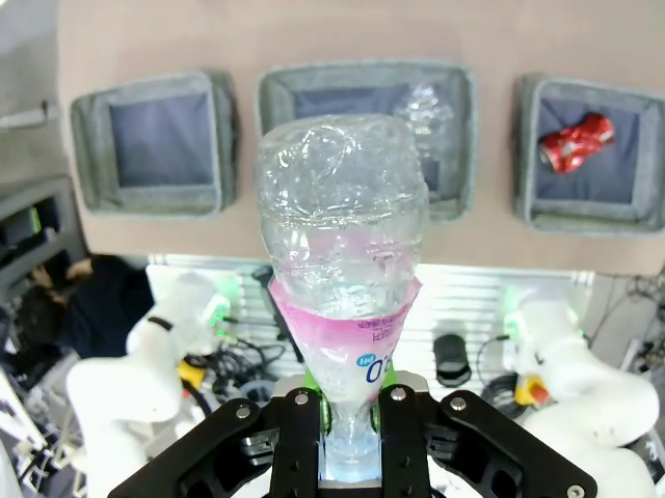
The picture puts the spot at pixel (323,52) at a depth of 50 centimeters.
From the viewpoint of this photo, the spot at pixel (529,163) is 45 centimeters away.
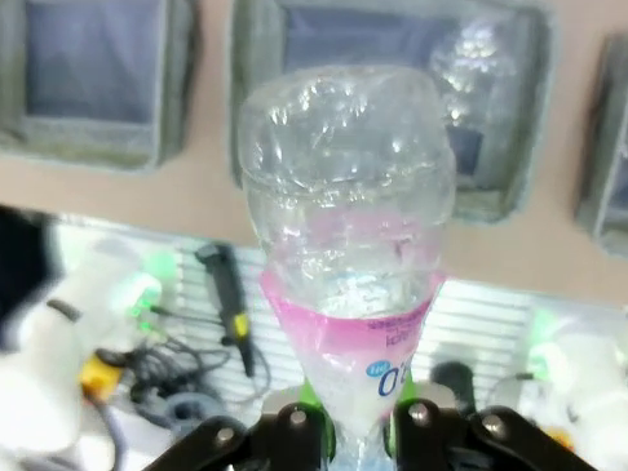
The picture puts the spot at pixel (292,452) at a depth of 10 centimeters.
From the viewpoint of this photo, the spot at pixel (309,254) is 9 centimeters away.
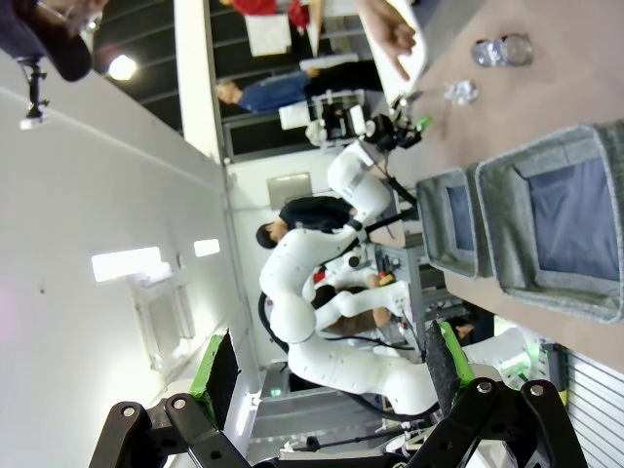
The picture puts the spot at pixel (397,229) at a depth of 191 centimeters.
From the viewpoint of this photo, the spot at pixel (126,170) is 272 centimeters away.
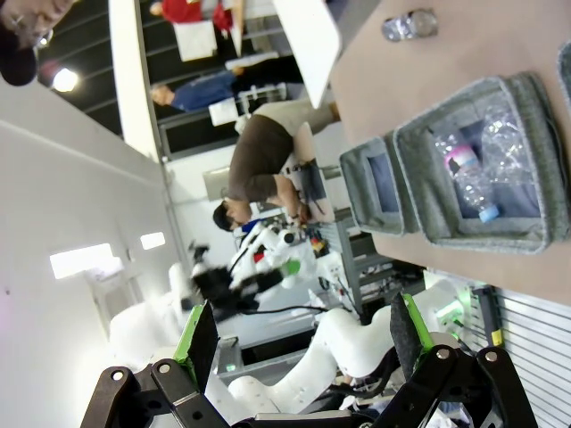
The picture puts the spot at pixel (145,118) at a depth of 540 centimeters.
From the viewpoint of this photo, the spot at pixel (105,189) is 321 centimeters away.
